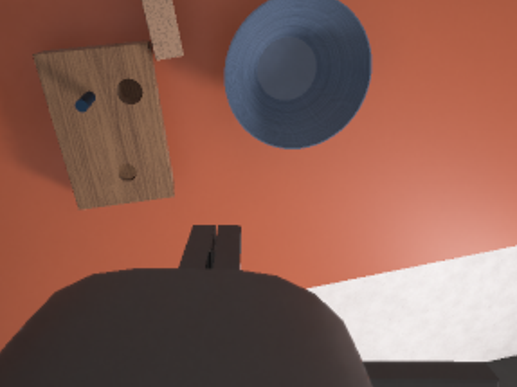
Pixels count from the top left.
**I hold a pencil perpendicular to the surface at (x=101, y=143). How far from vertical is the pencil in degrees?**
About 0°

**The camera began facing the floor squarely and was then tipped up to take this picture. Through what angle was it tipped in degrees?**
About 27°

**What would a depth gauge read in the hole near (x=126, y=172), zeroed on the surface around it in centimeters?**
About 0.8 centimetres

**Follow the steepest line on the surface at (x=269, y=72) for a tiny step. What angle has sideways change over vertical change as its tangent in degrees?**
About 90°

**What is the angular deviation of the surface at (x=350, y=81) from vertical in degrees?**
About 38°

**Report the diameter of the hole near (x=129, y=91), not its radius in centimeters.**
About 2.8 centimetres

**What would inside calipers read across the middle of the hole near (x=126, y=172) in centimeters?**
About 2.2 centimetres

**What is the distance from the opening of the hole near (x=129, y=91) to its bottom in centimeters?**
About 2.9 centimetres

